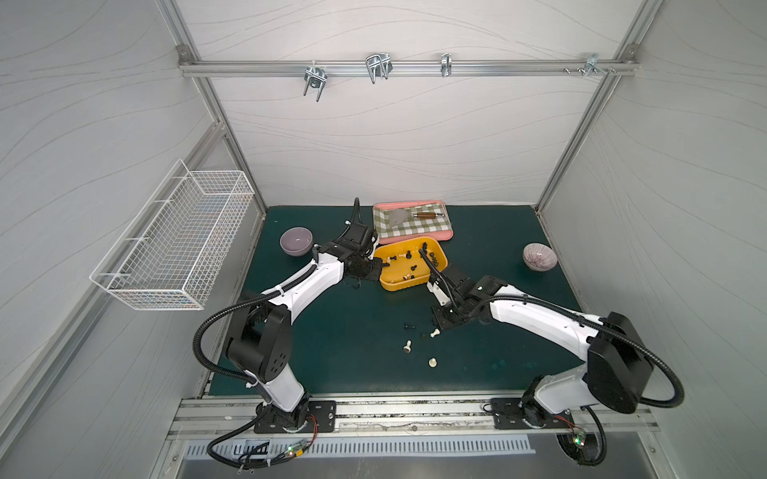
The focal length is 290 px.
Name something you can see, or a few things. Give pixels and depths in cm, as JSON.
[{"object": "metal bracket", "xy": [592, 64], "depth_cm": 77.8}, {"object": "spatula with wooden handle", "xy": [396, 216], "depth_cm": 119.2}, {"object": "aluminium crossbar rail", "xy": [188, 68], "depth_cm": 78.1}, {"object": "pink patterned bowl", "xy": [537, 256], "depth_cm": 106.0}, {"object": "purple bowl", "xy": [297, 241], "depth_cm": 107.8}, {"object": "aluminium base rail", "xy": [194, 418], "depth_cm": 76.1}]
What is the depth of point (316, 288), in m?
0.562
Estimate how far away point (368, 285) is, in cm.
80.0
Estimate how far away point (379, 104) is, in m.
0.932
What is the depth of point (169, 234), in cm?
69.8
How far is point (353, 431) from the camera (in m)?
0.735
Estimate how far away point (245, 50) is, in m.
0.807
